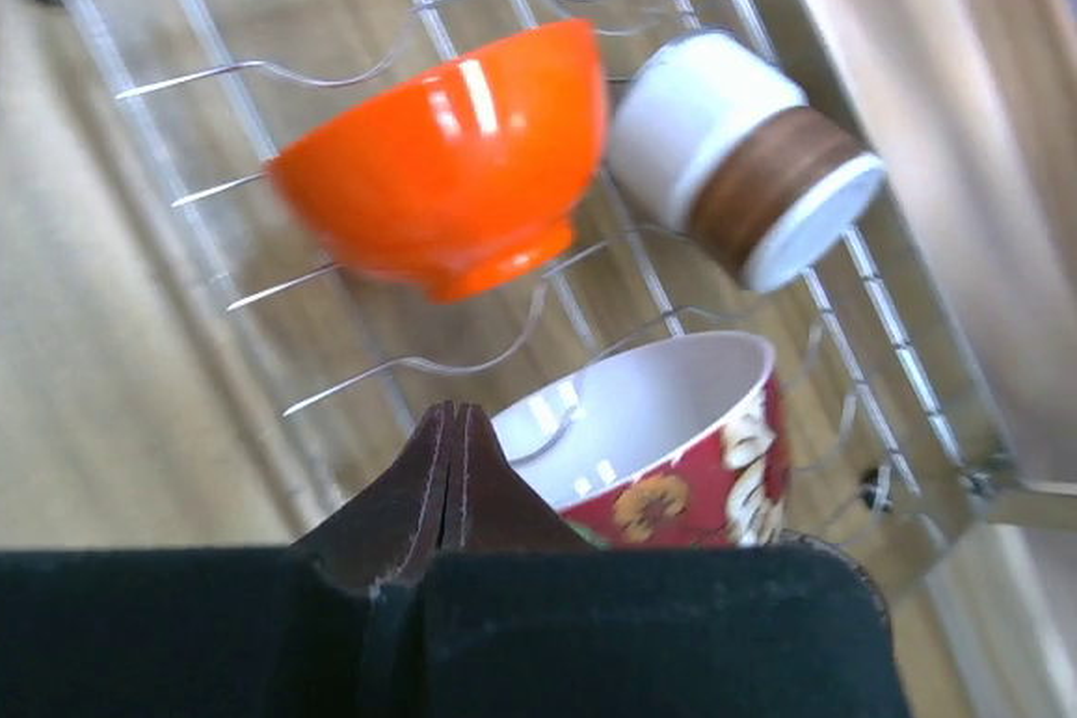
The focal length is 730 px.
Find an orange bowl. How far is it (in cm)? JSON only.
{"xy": [447, 181], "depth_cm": 18.7}
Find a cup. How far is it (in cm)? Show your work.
Pixel: (718, 147)
Opposite edges: (638, 75), (831, 246)
Size in the image = sqrt((831 - 638)**2 + (246 - 75)**2) = 258 px
Real size ~ 10.0 cm
Distance from the camera = focal length * real size / size in the image = 730 * 10.0 / 258 = 28.3 cm
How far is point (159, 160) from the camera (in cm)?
28.0
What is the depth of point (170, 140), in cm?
28.3
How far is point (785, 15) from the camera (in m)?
0.305
